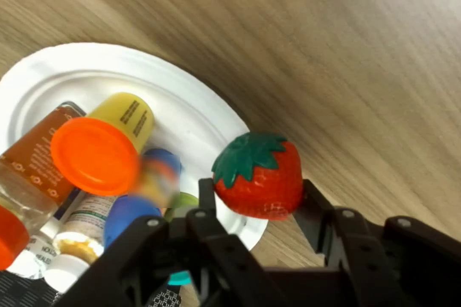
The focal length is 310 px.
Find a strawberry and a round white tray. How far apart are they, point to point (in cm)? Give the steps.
Strawberry: pixel (257, 166), depth ≈ 15.3 cm
Round white tray: pixel (78, 71), depth ≈ 19.4 cm
Gap across the image ≈ 11.8 cm
Depth gap = 19.4 - 15.3 = 4.1 cm
Distance = √(gap across the image² + depth gap²) = √(11.8² + 4.1²) = 12.5 cm
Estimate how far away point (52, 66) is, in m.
0.191
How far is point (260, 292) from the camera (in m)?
0.076
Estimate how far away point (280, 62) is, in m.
0.178
